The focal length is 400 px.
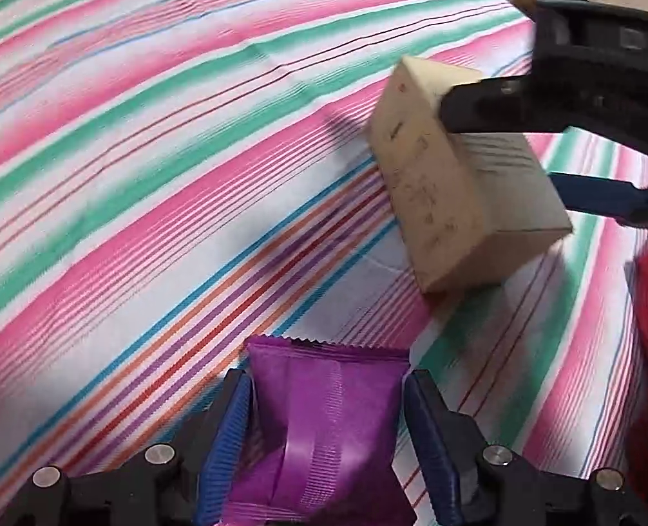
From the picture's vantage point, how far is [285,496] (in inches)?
3.85

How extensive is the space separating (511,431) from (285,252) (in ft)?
0.401

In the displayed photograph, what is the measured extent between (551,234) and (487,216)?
33 mm

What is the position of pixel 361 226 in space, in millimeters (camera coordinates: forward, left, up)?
(171, -16, 16)

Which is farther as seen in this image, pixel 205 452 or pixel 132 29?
pixel 132 29

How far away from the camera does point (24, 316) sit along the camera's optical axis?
0.112m

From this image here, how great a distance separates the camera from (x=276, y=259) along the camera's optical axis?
0.501 feet

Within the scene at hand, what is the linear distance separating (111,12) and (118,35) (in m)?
0.030

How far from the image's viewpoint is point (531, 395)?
0.157 m

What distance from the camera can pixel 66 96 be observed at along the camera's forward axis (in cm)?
15.6

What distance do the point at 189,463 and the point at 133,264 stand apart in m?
0.086

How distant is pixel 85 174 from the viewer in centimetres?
14.3

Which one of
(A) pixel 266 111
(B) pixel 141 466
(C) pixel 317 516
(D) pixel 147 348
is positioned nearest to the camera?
(B) pixel 141 466

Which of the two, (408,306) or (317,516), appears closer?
(317,516)

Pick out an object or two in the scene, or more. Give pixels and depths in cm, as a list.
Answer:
- striped worktop [79, 183]: 14.0 cm
- purple sachet [321, 444]: 10.4 cm

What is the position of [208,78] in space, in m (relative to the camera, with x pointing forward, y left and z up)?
(0.186, 0.061, 0.097)

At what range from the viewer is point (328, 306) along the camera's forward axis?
150 millimetres

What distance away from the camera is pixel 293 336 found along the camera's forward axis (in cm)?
14.1
